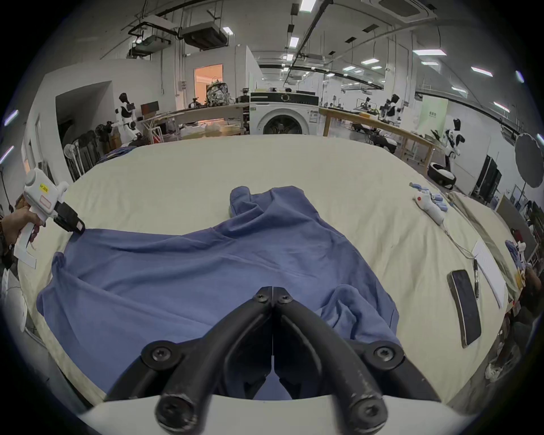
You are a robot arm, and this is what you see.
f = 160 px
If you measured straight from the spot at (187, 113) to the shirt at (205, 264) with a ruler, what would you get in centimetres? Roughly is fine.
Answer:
161
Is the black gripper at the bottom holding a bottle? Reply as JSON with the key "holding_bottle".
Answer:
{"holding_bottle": false}
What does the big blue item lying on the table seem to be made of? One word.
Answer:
Fabric
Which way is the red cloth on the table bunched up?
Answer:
The cloth on the table is blue, not red.
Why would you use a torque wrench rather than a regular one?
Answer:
It lets you tighten a bolt to a set torque, so you don't over- or under-tighten it.
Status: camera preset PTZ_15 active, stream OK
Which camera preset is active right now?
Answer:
PTZ_15
